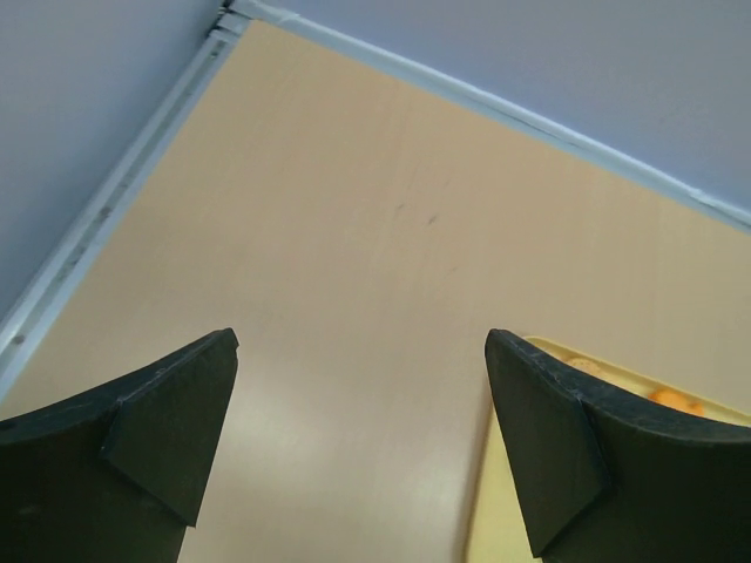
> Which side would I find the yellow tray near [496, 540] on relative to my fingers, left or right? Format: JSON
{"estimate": "right"}
